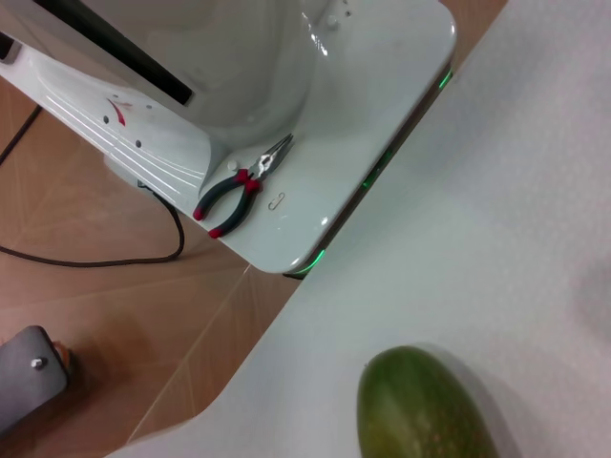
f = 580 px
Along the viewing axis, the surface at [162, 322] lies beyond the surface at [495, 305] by eighty-four centimetres.
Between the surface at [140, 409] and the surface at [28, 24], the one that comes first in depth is the surface at [28, 24].
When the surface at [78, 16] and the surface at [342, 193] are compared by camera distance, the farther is the surface at [342, 193].
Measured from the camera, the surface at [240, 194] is sixty-five centimetres away.
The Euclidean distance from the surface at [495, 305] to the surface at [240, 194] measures forty-seven centimetres.
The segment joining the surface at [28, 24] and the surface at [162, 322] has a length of seventy-three centimetres.
